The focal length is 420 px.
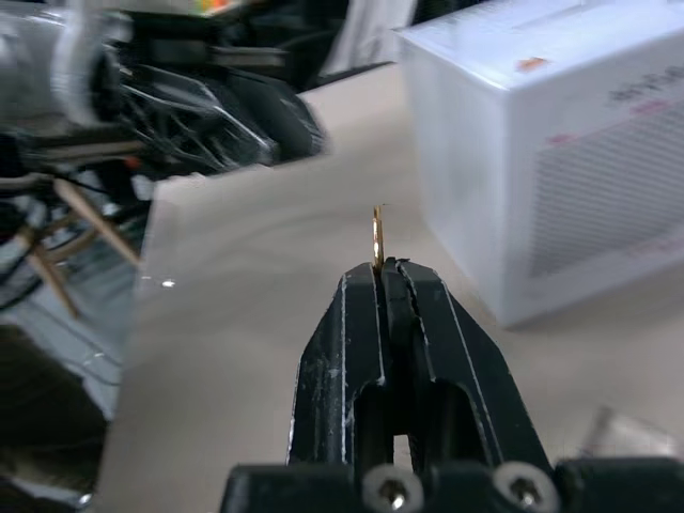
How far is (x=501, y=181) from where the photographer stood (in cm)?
17.4

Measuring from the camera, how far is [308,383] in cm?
6.3

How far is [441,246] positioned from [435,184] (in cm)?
5.1

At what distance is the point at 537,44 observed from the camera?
0.577 feet

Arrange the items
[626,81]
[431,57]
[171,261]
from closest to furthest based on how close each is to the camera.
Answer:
[626,81] → [431,57] → [171,261]

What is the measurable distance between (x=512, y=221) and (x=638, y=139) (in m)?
0.058

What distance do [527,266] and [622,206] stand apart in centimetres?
4.8

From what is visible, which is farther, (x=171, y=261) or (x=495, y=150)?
(x=171, y=261)

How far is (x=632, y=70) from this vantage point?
0.152m

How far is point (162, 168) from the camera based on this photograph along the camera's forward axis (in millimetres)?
165

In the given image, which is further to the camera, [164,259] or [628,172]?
[164,259]

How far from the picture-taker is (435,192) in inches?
10.40

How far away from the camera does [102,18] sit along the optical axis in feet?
0.489

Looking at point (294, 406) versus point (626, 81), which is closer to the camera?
point (294, 406)

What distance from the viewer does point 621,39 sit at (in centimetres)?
15.8

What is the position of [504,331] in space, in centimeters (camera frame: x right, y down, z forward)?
(9.7, 4.4, 24.0)

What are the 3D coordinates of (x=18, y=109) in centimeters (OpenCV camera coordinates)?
(-16.8, -7.7, 21.9)

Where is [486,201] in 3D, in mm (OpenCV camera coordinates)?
(70, -25, 195)

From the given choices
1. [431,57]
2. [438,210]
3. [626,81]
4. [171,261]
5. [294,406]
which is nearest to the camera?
[294,406]

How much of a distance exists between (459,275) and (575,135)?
0.125 metres

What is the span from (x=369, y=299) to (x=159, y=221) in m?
0.429

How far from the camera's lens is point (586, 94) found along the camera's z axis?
15.4 cm

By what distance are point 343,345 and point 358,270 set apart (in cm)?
2.3
